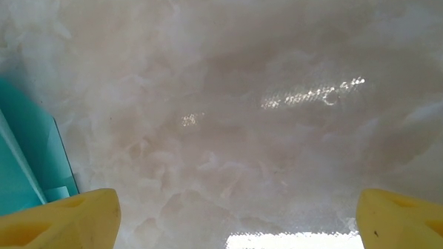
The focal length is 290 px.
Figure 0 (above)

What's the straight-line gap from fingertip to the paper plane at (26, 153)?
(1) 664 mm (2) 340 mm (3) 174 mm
(3) 174 mm
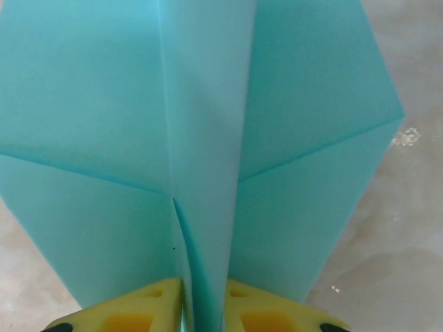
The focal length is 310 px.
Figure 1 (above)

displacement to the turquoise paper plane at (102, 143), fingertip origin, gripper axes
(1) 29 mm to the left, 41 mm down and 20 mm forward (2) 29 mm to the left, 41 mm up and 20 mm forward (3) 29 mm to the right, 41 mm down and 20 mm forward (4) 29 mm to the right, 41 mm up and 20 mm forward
(2) 29 mm to the left, 41 mm up and 20 mm forward
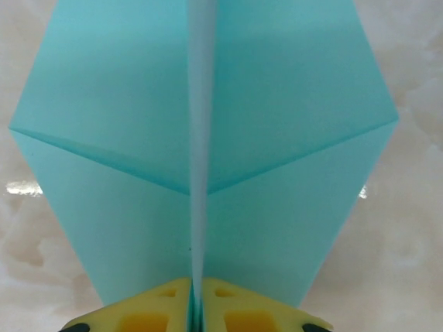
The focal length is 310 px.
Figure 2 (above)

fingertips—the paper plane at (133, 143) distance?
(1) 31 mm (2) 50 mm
(2) 50 mm
